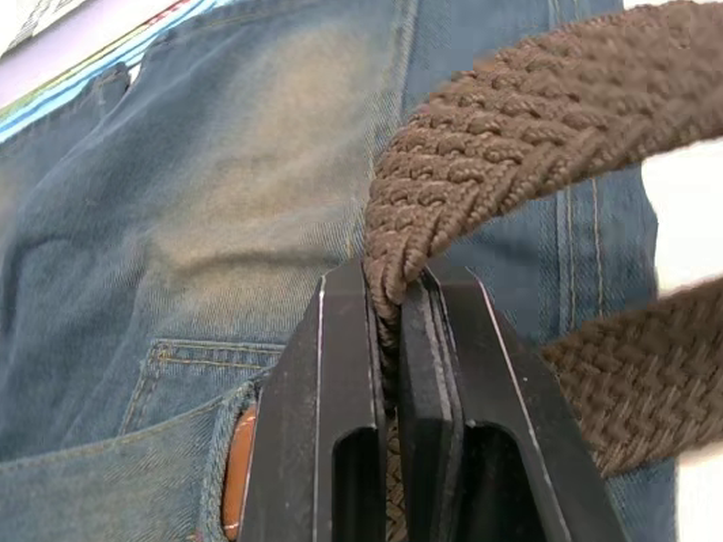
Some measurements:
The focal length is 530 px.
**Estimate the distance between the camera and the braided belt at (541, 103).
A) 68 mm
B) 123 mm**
A) 68 mm

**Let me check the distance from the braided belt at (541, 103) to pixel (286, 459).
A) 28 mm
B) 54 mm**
B) 54 mm

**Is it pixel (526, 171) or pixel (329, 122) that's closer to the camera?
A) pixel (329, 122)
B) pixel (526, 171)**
B) pixel (526, 171)

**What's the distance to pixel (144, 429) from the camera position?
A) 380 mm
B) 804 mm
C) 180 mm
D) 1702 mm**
C) 180 mm

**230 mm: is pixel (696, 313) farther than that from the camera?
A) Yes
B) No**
B) No

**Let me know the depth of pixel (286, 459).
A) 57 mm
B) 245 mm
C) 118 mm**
A) 57 mm

